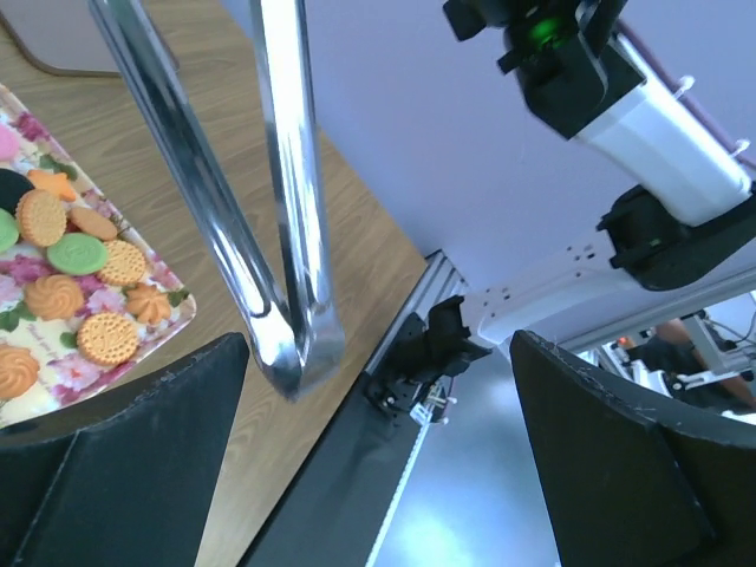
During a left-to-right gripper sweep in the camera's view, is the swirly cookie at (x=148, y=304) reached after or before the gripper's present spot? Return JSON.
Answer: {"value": "before"}
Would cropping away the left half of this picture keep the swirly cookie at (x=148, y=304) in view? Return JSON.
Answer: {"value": "no"}
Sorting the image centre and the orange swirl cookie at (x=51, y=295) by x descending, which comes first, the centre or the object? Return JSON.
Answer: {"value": "the centre"}
